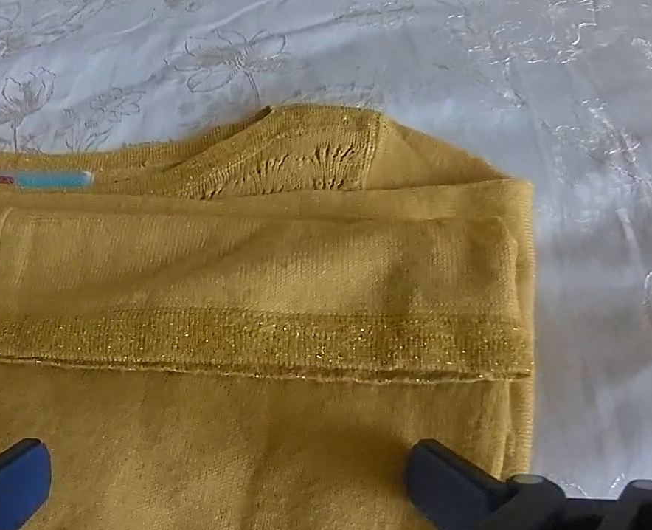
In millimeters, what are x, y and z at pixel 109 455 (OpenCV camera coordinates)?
(-66, 58, 152)

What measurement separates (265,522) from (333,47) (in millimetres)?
246

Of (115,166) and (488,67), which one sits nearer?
(115,166)

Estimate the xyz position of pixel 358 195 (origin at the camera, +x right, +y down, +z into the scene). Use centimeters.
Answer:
(1.4, -2.8, 22.0)

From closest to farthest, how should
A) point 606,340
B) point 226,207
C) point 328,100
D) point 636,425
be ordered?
point 636,425 → point 606,340 → point 226,207 → point 328,100

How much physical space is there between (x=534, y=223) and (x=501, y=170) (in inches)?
1.13

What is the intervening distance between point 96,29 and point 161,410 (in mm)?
274

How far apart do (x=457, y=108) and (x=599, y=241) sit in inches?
3.71

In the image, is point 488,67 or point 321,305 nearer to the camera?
point 321,305

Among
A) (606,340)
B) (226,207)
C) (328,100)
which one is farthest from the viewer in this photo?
(328,100)

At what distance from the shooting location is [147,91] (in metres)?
0.270

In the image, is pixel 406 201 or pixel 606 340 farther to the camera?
pixel 406 201

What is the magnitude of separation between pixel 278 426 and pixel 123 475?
50 millimetres

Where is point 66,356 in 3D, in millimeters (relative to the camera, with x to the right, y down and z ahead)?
(-89, 30, 172)

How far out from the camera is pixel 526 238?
21.1 cm

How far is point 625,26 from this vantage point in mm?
335

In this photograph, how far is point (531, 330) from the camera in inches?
7.28

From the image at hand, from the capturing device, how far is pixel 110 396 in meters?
0.164

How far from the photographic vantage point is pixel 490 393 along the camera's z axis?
16.8cm

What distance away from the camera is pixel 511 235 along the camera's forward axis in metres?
0.210

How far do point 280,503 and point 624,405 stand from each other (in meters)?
0.123

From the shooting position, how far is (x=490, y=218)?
0.214 meters

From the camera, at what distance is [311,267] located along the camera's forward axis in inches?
7.73
